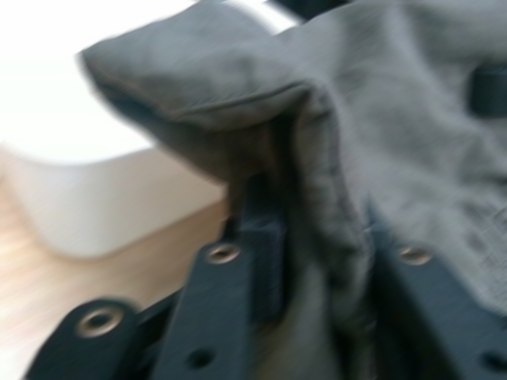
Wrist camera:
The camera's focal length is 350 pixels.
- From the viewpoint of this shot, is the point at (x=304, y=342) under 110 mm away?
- Yes.
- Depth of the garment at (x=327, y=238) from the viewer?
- 77 mm.
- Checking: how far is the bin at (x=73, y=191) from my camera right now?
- 166 mm.
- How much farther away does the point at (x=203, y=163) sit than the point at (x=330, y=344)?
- 37 mm.
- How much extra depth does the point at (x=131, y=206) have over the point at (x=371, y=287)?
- 122 mm.
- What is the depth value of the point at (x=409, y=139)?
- 160 mm.
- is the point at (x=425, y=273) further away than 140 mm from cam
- No.
